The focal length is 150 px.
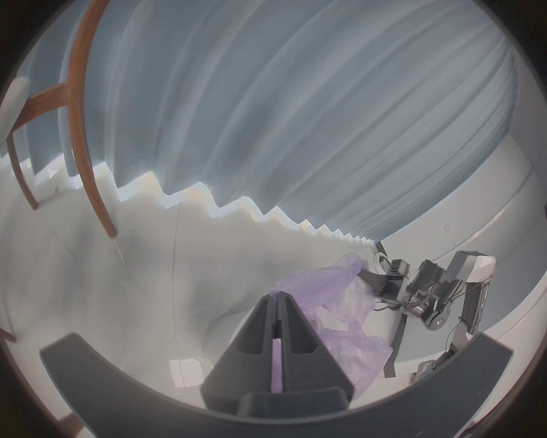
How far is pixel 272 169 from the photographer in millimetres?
517

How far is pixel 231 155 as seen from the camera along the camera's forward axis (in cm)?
39.5

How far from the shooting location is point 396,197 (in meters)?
0.807

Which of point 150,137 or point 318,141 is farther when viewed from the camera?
point 318,141

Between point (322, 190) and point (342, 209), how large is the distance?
209 mm

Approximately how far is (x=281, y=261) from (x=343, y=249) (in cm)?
67.4

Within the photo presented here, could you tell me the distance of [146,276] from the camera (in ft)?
0.937

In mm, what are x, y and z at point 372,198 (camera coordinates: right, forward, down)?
(594, 781, -126)

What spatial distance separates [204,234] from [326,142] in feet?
1.625

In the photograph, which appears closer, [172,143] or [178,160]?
[172,143]

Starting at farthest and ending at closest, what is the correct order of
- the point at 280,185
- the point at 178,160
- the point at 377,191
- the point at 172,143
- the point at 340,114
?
the point at 377,191 > the point at 280,185 > the point at 340,114 > the point at 178,160 > the point at 172,143

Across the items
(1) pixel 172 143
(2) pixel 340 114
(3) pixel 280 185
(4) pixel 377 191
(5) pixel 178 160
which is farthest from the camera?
(4) pixel 377 191

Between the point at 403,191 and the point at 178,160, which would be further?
the point at 403,191

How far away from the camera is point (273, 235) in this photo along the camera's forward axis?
2.199 feet

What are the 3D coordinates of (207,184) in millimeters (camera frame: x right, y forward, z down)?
(-227, 473, -122)

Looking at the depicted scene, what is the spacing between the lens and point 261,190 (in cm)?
57.8

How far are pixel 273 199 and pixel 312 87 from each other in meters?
0.403

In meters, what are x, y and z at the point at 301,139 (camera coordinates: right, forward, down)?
(0.091, 0.440, -0.260)

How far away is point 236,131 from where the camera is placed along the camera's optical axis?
358 mm

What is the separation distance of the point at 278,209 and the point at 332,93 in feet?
1.763

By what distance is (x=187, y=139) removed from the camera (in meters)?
0.276

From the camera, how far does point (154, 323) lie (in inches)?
9.45

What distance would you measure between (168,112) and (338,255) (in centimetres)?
109.2
